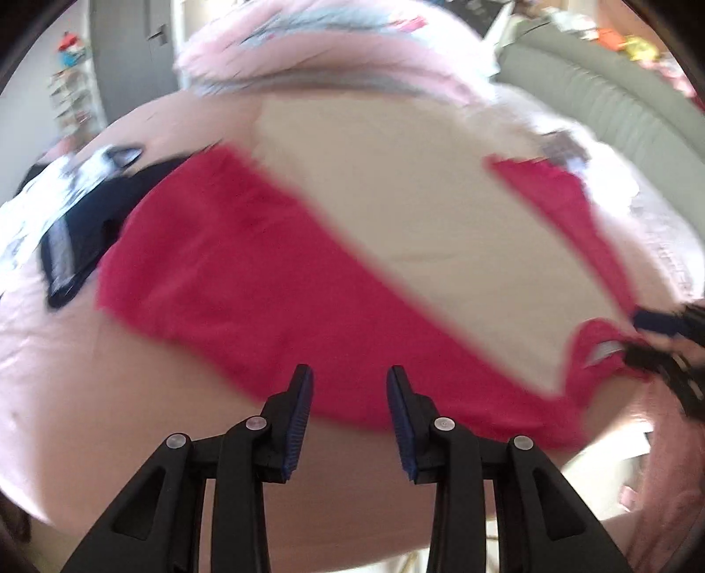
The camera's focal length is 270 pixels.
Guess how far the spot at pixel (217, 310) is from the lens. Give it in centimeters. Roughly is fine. The spot at pixel (217, 310) sits about 14 centimeters away.
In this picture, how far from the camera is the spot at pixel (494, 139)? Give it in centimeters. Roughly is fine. Maybe 38 centimeters.
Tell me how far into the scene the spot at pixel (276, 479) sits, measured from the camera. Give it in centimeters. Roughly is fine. It's 6 centimeters away.
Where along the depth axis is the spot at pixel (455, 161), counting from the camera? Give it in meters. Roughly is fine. Somewhere near 0.30 meters.
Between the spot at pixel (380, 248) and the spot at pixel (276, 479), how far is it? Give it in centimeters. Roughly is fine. ~16 centimeters
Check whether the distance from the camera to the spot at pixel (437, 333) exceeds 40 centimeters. no
